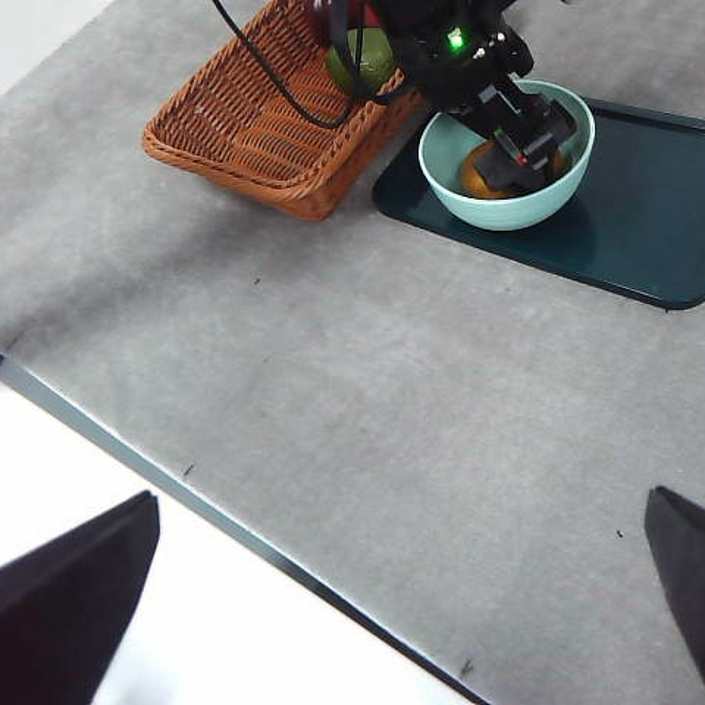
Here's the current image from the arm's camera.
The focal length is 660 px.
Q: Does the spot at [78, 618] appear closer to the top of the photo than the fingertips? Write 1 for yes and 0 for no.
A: 0.
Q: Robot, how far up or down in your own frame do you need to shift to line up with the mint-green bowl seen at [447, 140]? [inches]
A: Up 1.6 inches.
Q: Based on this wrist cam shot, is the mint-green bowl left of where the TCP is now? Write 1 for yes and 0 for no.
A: 0
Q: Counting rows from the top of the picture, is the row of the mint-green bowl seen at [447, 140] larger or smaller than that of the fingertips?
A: Smaller.
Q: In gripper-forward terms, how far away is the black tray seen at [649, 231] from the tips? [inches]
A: About 13.7 inches.
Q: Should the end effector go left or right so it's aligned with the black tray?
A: Right.
